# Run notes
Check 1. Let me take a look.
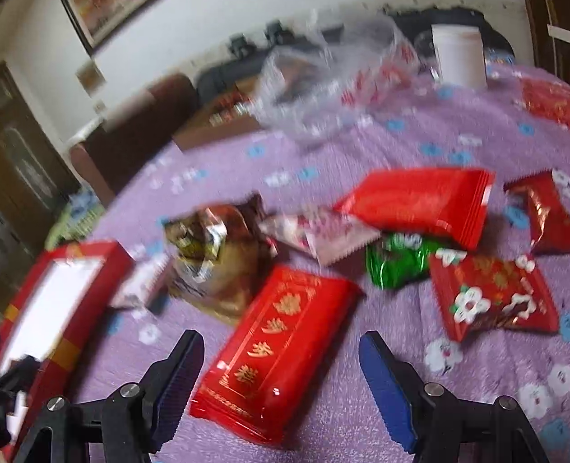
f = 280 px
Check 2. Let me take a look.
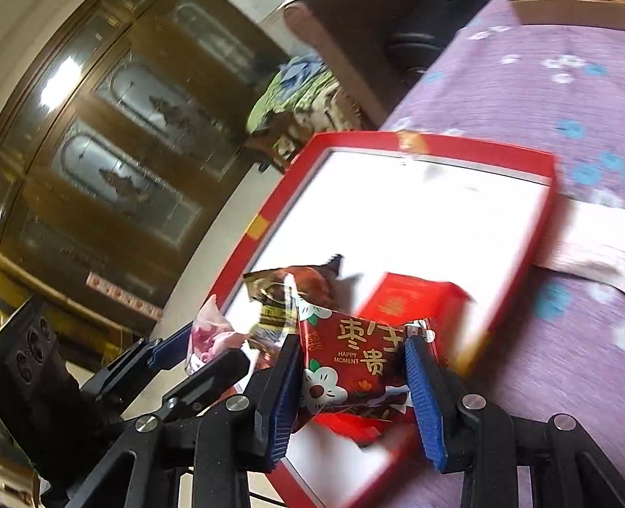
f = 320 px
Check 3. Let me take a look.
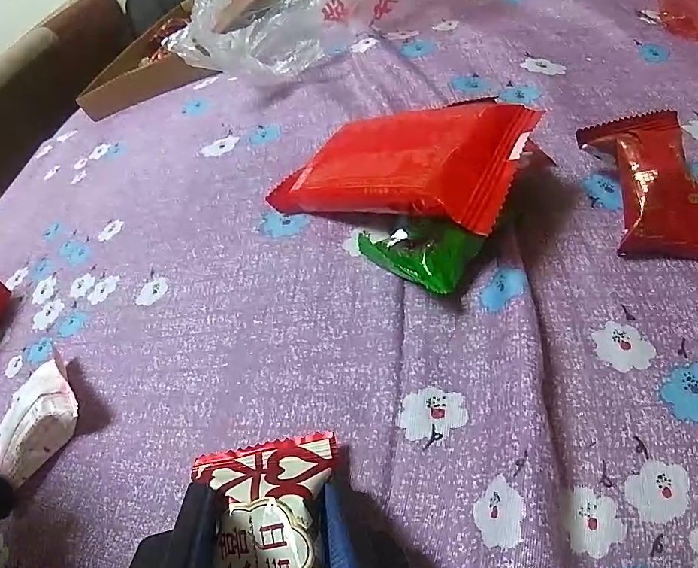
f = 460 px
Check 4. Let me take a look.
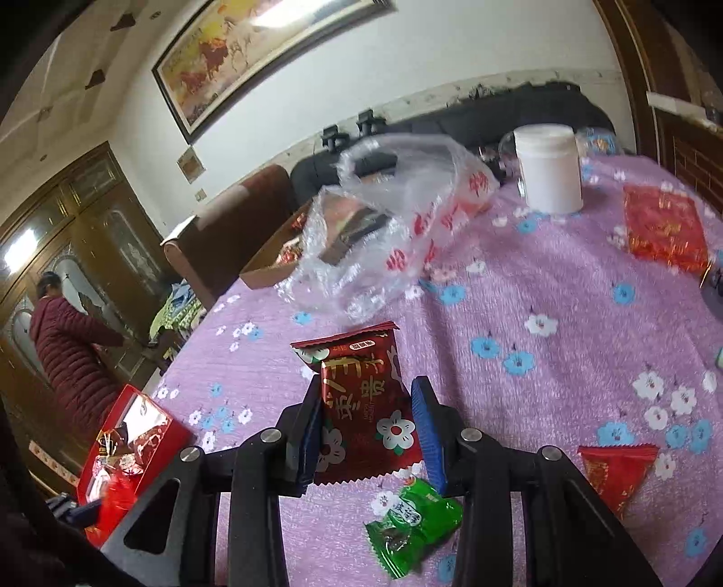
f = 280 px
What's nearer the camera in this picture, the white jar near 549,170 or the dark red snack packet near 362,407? the dark red snack packet
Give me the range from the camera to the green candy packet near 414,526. approx. 0.114m
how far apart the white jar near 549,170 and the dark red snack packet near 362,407 approx. 0.320m
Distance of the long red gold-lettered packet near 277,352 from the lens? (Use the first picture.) approx. 0.128m
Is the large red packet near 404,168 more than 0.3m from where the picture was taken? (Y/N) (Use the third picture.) N
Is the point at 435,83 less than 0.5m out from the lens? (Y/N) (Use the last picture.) N
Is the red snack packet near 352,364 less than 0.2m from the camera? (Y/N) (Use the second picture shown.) Y
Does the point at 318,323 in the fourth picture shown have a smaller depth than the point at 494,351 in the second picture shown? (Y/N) N
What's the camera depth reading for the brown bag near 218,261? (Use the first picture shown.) approx. 0.169m
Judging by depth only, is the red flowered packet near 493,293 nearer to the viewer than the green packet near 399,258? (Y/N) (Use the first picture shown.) Y
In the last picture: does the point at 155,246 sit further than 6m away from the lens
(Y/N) N
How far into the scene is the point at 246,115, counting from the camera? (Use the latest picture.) approx. 1.476m
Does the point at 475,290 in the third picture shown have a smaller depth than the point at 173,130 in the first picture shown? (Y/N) Y
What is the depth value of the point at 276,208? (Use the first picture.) approx. 0.248m
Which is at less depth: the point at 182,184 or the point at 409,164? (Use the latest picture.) the point at 409,164
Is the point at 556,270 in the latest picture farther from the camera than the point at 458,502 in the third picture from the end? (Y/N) Y
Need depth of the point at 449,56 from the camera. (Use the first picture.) approx. 0.304m
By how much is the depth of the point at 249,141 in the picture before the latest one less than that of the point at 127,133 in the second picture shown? 2.101m
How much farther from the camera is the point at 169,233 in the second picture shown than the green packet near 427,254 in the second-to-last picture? 2.724m
